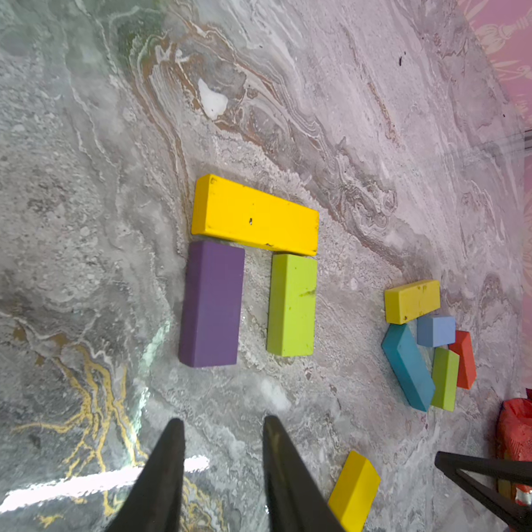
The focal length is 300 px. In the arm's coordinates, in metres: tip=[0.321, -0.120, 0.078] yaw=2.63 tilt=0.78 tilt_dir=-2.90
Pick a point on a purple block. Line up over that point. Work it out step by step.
Purple block: pixel (211, 304)
Going straight down, the gripper lands at: (146, 374)
Gap right in the image ≈ 0.029 m
Gap up in the image ≈ 0.031 m
Image right, in the arm's axes = (cos(yaw), sin(yaw)) = (cos(2.63), sin(2.63)) = (-0.872, 0.490)
Image up, in the arm's axes = (-sin(yaw), cos(yaw)) = (-0.490, -0.872)
Move = gap right · image right + gap up · image up = 0.029 · (-0.872, 0.490) + 0.031 · (-0.490, -0.872) = (-0.040, -0.013) m
New position = tip + move = (0.321, -0.120) + (-0.040, -0.013) = (0.281, -0.133) m
Length of the move = √((-0.040)² + (-0.013)²) = 0.042 m
Lined up to begin with (within 0.02 m)? 0.042 ≥ 0.02, so no
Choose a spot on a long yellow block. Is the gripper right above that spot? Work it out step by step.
Long yellow block: pixel (255, 216)
Going straight down, the gripper lands at: (146, 374)
Gap right in the image ≈ 0.059 m
Gap up in the image ≈ 0.078 m
Image right, in the arm's axes = (cos(yaw), sin(yaw)) = (cos(2.63), sin(2.63)) = (-0.872, 0.490)
Image up, in the arm's axes = (-sin(yaw), cos(yaw)) = (-0.490, -0.872)
Move = gap right · image right + gap up · image up = 0.059 · (-0.872, 0.490) + 0.078 · (-0.490, -0.872) = (-0.090, -0.039) m
New position = tip + move = (0.321, -0.120) + (-0.090, -0.039) = (0.231, -0.159) m
Length of the move = √((-0.090)² + (-0.039)²) = 0.098 m
Lined up (within 0.02 m)? 0.098 ≥ 0.02, so no
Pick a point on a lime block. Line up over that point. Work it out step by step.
Lime block: pixel (292, 304)
Going straight down, the gripper lands at: (146, 374)
Gap right in the image ≈ 0.090 m
Gap up in the image ≈ 0.028 m
Image right, in the arm's axes = (cos(yaw), sin(yaw)) = (cos(2.63), sin(2.63)) = (-0.872, 0.490)
Image up, in the arm's axes = (-sin(yaw), cos(yaw)) = (-0.490, -0.872)
Move = gap right · image right + gap up · image up = 0.090 · (-0.872, 0.490) + 0.028 · (-0.490, -0.872) = (-0.092, 0.020) m
New position = tip + move = (0.321, -0.120) + (-0.092, 0.020) = (0.229, -0.100) m
Length of the move = √((-0.092)² + 0.020²) = 0.094 m
Lined up to begin with (within 0.02 m)? 0.094 ≥ 0.02, so no
